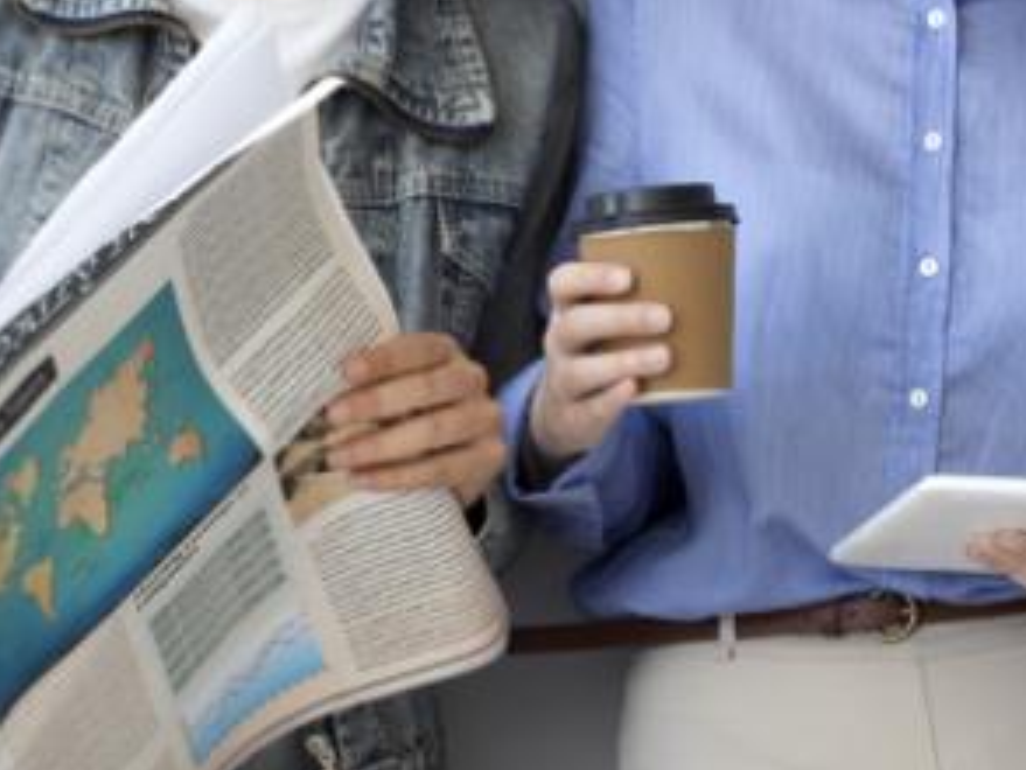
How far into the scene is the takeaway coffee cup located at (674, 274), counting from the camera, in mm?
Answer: Roughly 1872 mm.
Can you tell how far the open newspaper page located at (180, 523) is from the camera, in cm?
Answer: Roughly 185.9 cm.
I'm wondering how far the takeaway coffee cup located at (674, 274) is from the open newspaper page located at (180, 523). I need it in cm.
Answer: Roughly 28.0 cm.
